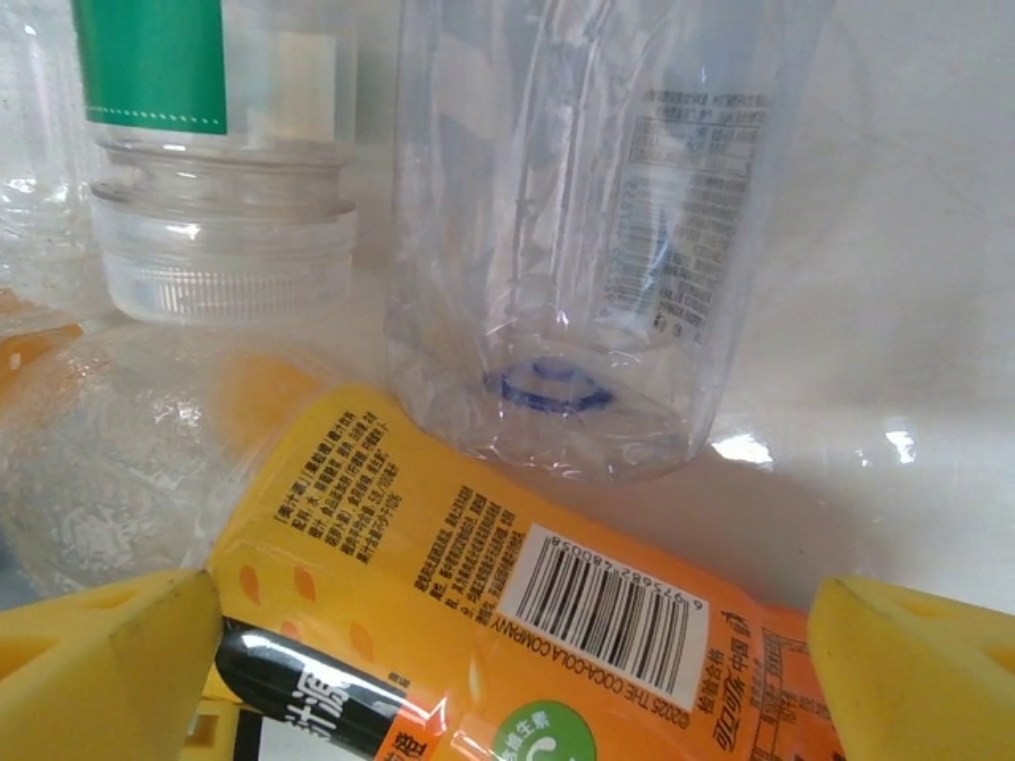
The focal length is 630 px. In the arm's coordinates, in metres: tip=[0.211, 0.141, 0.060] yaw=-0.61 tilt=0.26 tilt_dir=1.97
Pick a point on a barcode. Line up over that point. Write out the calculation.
Barcode: at (524, 587)
Where the gripper would land: (513, 603)
Offset right in the picture: about 0.001 m
Offset up in the picture: about 0.002 m
Picture right, in the arm's axes = (cos(yaw), sin(yaw)) = (cos(-0.61), sin(-0.61)) = (0.820, -0.573)
Picture up, in the arm's axes = (-sin(yaw), cos(yaw)) = (0.573, 0.820)
Move = offset right * picture right + offset up * picture up = 0.001 * (0.820, -0.573) + 0.002 * (0.573, 0.820) = (0.002, 0.001) m
Target = tip + move = (0.211, 0.141) + (0.002, 0.001) = (0.213, 0.142) m
Length of the move = sqrt(0.002^2 + 0.001^2) = 0.002 m
Lined up before moving (within 0.02 m)? 0.002 < 0.02, so yes
